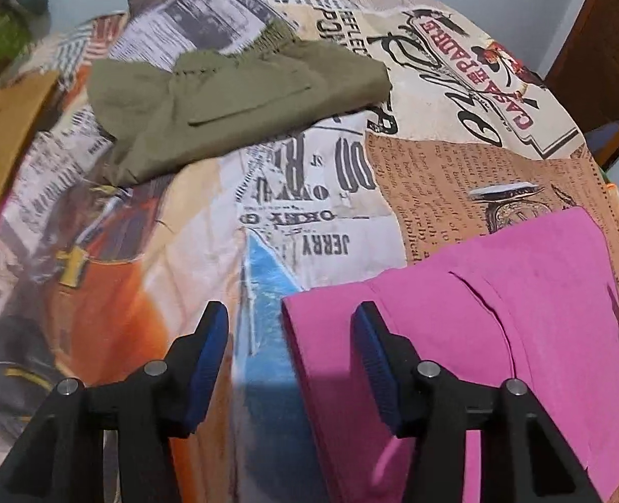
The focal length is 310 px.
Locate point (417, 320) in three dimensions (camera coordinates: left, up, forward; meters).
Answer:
(-0.050, -0.032, 0.135)

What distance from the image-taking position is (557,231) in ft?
0.664

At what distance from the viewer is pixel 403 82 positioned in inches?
12.28

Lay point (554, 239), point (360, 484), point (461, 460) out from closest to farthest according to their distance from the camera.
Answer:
point (461, 460) < point (360, 484) < point (554, 239)

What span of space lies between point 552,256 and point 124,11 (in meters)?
0.931

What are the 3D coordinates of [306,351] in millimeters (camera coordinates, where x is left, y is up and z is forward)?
(1, -42, 125)

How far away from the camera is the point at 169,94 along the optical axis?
0.279 metres

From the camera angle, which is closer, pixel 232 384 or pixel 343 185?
pixel 232 384

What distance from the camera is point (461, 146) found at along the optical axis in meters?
0.288

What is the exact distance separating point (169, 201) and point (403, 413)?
8.91 inches

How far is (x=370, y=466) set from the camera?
0.102 metres

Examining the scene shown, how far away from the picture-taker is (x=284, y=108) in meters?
0.246

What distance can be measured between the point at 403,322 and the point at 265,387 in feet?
0.235

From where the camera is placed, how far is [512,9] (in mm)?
1113

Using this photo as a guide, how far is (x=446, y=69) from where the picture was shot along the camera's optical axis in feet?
1.232

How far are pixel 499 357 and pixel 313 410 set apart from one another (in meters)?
0.092

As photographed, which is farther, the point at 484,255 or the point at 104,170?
the point at 104,170

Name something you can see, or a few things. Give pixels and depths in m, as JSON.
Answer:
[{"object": "newspaper-print bedspread", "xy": [314, 188], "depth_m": 0.234}]
